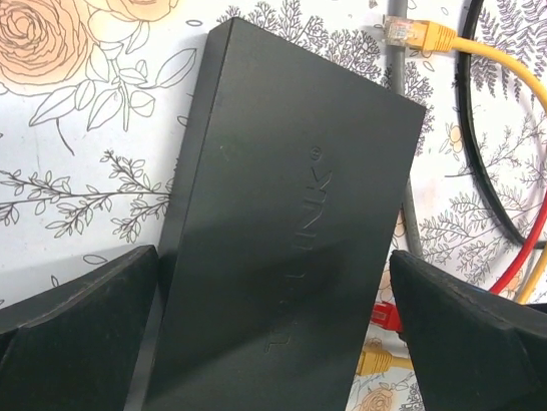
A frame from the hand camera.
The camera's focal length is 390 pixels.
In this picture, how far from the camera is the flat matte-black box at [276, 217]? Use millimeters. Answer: Approximately 145 millimeters.
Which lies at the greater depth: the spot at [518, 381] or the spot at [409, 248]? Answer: It would be the spot at [409, 248].
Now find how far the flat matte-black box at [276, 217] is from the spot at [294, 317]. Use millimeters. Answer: Approximately 43 millimeters.
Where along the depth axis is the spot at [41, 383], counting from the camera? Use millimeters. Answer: Approximately 76 millimeters.
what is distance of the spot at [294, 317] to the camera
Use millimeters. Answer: 157 millimeters, roughly.
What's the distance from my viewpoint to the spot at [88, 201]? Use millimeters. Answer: Maybe 142 millimeters.
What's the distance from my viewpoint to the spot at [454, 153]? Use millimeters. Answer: Roughly 231 millimeters from the viewpoint.
